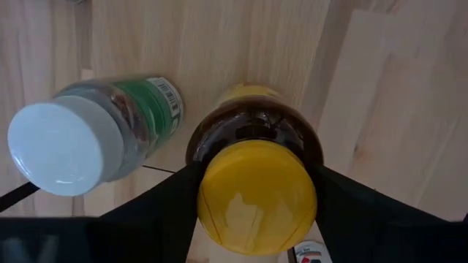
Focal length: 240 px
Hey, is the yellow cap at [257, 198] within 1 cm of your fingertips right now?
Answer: No.
